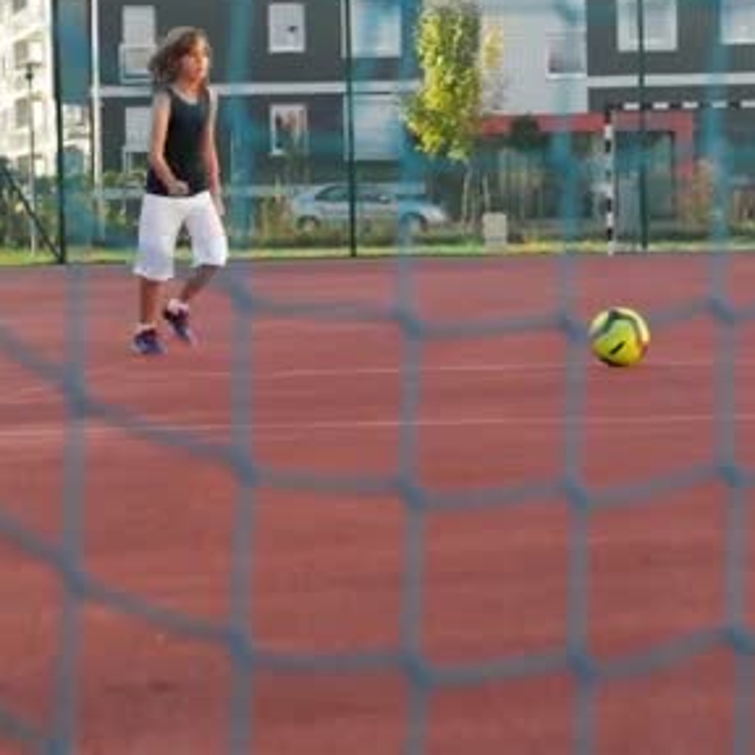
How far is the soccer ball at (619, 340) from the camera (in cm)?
895.3
